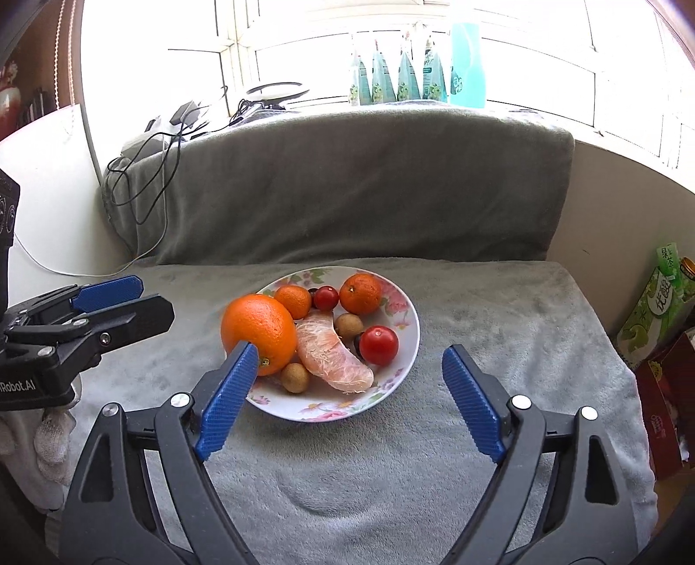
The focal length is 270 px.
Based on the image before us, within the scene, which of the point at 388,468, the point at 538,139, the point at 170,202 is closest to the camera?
the point at 388,468

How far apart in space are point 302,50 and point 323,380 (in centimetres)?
113.1

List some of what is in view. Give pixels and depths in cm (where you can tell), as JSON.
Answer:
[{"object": "peeled pomelo segment", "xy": [336, 356], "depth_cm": 20.8}, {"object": "red box", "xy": [666, 391]}, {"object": "floral plate", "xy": [403, 348], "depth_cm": 21.5}]

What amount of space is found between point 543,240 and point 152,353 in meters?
0.54

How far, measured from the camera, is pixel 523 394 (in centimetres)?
17.4

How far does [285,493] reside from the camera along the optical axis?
0.479 feet

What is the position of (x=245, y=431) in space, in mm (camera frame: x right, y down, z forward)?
(-85, 124, 188)

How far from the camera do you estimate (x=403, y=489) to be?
0.14m

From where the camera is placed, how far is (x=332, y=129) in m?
0.28

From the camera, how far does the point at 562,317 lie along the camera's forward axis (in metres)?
0.23

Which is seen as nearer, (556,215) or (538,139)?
(538,139)

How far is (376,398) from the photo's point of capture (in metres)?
0.18

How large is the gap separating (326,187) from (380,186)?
68mm

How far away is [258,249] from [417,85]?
1.801 ft

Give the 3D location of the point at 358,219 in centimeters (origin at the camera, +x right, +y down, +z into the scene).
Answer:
(1.4, -8.2, 34.6)

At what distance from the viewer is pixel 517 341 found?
8.82 inches

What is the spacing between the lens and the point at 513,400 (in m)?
0.07

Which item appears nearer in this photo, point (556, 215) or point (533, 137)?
point (533, 137)
